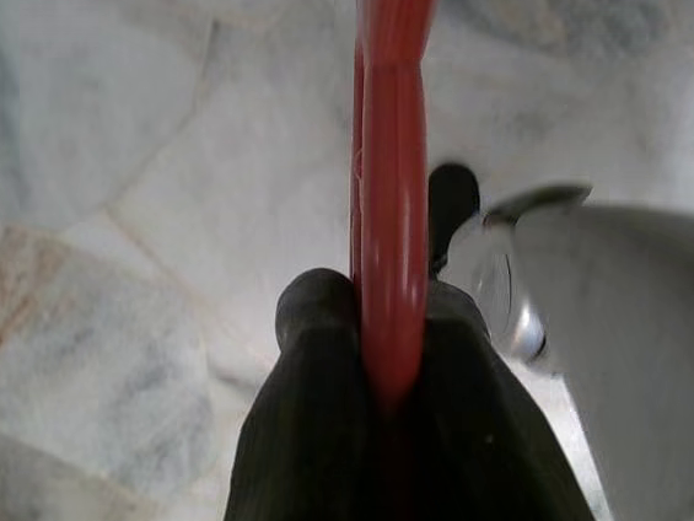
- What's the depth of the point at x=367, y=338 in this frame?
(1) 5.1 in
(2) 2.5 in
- (2)
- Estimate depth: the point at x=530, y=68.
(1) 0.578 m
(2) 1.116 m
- (1)
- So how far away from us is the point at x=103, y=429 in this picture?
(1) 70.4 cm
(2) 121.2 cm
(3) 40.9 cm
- (1)
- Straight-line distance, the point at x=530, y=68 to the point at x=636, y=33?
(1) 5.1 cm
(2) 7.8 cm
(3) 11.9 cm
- (3)
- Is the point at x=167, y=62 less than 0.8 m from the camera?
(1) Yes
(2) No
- (1)
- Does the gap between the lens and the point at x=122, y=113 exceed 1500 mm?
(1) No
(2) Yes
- (1)
